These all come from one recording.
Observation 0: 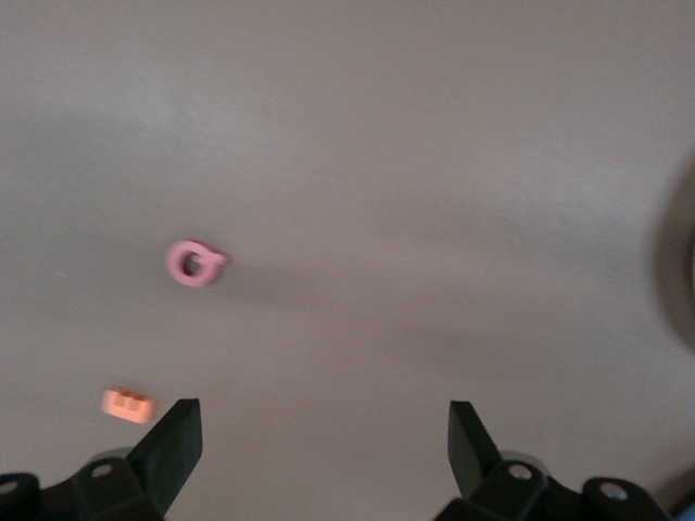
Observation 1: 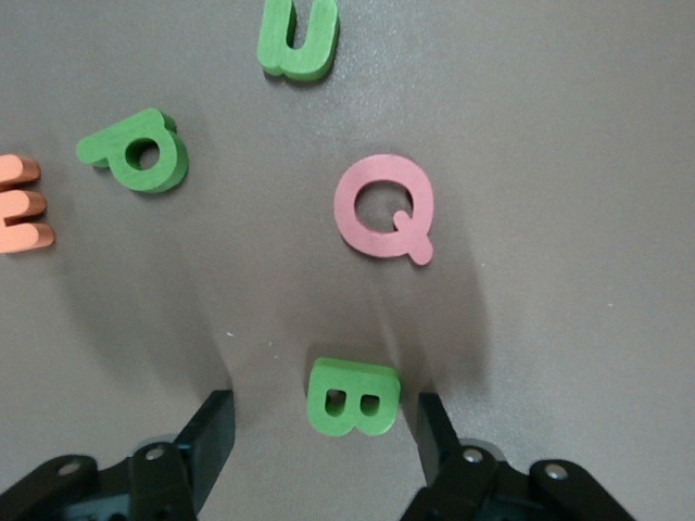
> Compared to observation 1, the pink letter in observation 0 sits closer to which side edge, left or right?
left
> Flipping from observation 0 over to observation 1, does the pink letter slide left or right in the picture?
right
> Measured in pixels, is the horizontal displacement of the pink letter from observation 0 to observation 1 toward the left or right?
right
